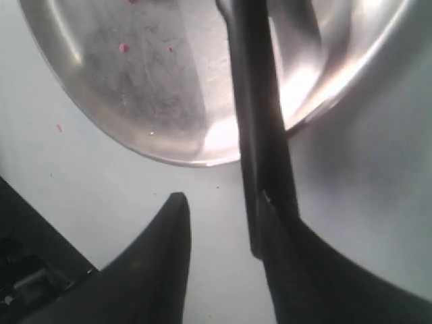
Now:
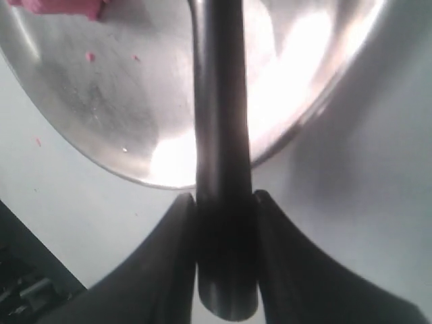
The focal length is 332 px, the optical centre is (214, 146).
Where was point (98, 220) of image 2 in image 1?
[118, 201]
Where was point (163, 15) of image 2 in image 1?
[199, 13]
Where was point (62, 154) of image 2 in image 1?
[85, 139]
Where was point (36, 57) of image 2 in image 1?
[69, 46]
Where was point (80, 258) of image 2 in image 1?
[96, 239]
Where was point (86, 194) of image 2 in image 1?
[107, 176]
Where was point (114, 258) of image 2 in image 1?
[132, 237]
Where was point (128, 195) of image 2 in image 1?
[151, 177]
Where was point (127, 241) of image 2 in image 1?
[147, 221]
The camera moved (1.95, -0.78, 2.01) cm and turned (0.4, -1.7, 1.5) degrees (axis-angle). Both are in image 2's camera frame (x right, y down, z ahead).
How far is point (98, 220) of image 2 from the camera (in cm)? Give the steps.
In image 1: (118, 201)
Lens distortion: small
Without the rotation = (118, 201) rotated by (-0.4, 1.7, -1.5) degrees = (130, 205)
Shift in x = 130 − 98 = 32 px
Pixels from centre = 130 − 214 = -84 px
Depth = (focal length × move right − pixels from centre × move ahead) / shift = (332 × 1.95 − (-84) × 2.01) / 32 = (647.4 − (-168.84)) / 32 = 816.24 / 32 = 25.5 cm
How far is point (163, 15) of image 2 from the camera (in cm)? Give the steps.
In image 1: (199, 13)
Lens distortion: small
Without the rotation = (199, 13) rotated by (-0.4, 1.7, -1.5) degrees = (205, 16)
Shift in x = 205 − 163 = 42 px
Pixels from centre = 205 − 214 = -9 px
Depth = (focal length × move right − pixels from centre × move ahead) / shift = (332 × 1.95 − (-9) × 2.01) / 42 = (647.4 − (-18.09)) / 42 = 665.49 / 42 = 15.8 cm
